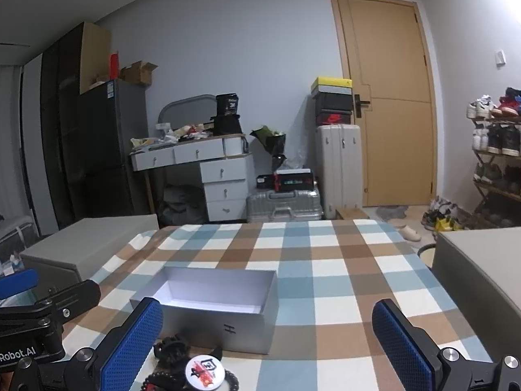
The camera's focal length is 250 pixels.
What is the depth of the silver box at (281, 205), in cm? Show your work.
Actual size ≈ 46.7 cm
Edges: (247, 207), (320, 204)
Size in pixels = √((320 − 247)² + (207 − 204)²) = 73 px
Depth = focal length × actual size / size in pixels = 250 × 46.7 / 73 = 159.9 cm
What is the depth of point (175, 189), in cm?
210.7
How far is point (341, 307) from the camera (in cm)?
34.3
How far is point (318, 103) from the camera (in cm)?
172.4
